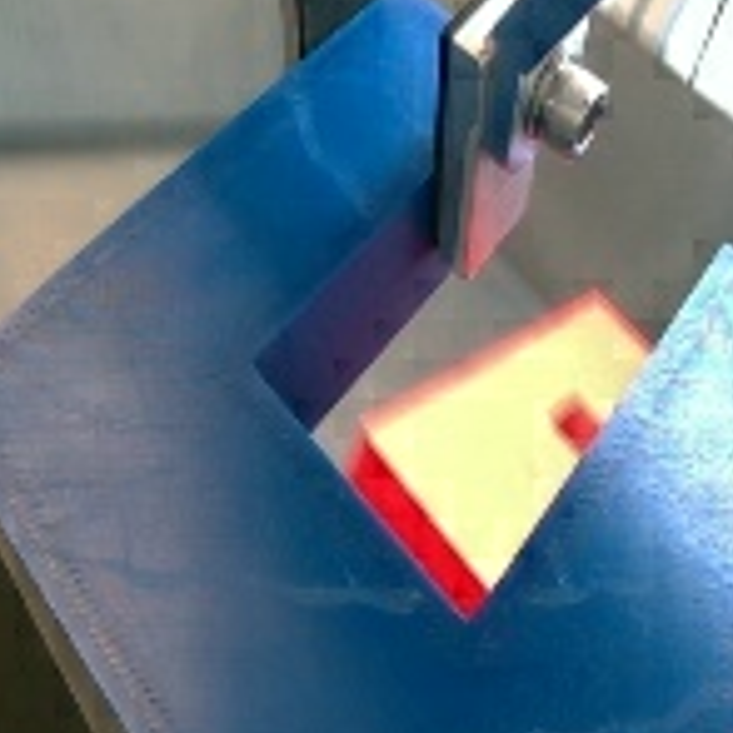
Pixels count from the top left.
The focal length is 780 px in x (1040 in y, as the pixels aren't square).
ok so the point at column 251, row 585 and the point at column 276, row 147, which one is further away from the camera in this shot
the point at column 276, row 147

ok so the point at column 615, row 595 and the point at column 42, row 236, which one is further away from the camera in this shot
the point at column 42, row 236

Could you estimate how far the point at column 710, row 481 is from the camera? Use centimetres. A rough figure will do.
10 cm

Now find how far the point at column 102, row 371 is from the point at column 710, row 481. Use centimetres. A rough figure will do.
8 cm

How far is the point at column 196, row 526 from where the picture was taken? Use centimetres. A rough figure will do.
10 cm

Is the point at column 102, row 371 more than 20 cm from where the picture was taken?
no

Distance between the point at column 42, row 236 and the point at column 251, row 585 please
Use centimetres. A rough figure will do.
29 cm

